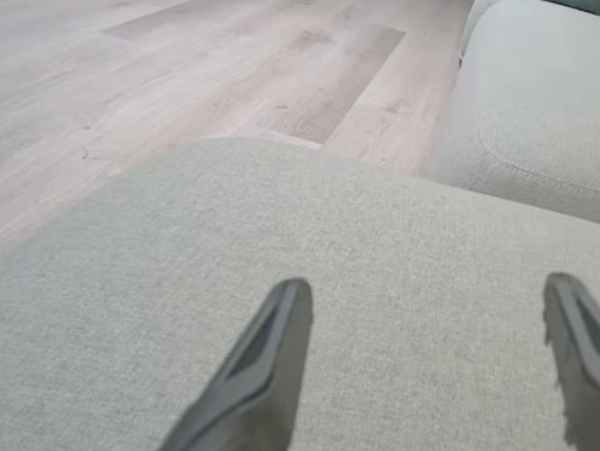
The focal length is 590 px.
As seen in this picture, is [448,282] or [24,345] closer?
[24,345]

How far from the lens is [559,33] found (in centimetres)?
109.0

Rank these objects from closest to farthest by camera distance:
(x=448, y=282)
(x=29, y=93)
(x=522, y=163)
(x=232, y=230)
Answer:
1. (x=448, y=282)
2. (x=232, y=230)
3. (x=522, y=163)
4. (x=29, y=93)

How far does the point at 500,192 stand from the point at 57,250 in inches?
17.31

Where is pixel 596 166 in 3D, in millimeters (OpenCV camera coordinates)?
(327, -67, 609)

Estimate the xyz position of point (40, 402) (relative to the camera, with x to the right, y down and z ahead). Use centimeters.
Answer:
(-10.4, 7.2, 26.3)

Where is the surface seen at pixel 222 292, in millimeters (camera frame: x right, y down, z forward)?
(-39, 35, 324)

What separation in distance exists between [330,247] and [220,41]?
5.279 feet

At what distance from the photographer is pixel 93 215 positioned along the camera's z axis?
1.297 feet

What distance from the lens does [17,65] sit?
4.850 feet

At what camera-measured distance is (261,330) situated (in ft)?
0.305

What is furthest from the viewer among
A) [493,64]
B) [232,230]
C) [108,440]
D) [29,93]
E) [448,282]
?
[29,93]

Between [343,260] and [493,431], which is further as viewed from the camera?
[343,260]

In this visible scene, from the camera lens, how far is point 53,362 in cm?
28.1

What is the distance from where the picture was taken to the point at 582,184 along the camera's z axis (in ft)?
1.951

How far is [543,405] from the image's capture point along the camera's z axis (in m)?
0.262

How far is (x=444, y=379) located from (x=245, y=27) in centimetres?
188.6

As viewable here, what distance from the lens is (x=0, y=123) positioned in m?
1.238

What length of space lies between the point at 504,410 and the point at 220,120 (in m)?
1.197

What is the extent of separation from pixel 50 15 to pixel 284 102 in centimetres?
76.2

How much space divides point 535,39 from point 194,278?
906 millimetres

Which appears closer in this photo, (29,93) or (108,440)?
(108,440)

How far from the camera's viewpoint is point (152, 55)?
5.488 ft
